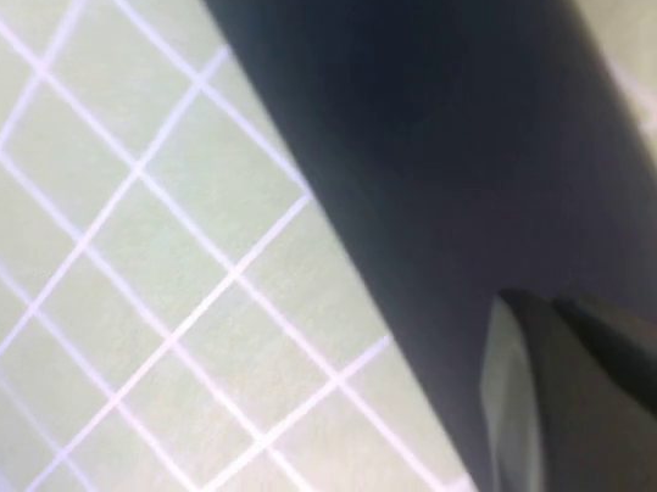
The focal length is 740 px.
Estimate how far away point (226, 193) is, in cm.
23.4
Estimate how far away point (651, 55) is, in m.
0.17
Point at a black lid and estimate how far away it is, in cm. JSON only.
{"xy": [426, 139], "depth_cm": 20.1}
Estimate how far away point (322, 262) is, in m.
0.23
